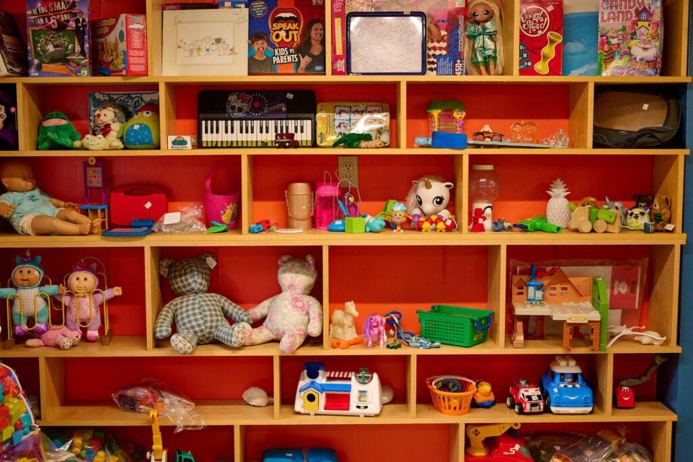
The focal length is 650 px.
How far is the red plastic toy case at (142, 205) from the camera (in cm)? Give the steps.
Opposite edges: (109, 205), (167, 205)
Physical size ≈ 29.5 cm
Apparent size = 167 − 109 = 58 px
Distance = focal length × physical size / apparent size = 650 × 29.5 / 58 = 330.6 cm
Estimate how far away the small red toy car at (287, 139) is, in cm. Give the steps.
Opposite edges: (274, 141), (297, 141)
Physical size ≈ 11.6 cm
Apparent size = 297 − 274 = 23 px
Distance = focal length × physical size / apparent size = 650 × 11.6 / 23 = 327.8 cm
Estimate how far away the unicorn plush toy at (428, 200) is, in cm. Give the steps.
Opposite edges: (430, 175), (430, 230)
Physical size ≈ 27.7 cm
Apparent size = 230 − 175 = 55 px
Distance = focal length × physical size / apparent size = 650 × 27.7 / 55 = 327.4 cm
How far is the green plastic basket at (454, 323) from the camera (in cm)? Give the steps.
Opposite edges: (418, 317), (490, 325)
Physical size ≈ 36.9 cm
Apparent size = √((490 − 418)² + (325 − 317)²) = 72 px
Distance = focal length × physical size / apparent size = 650 × 36.9 / 72 = 333.1 cm
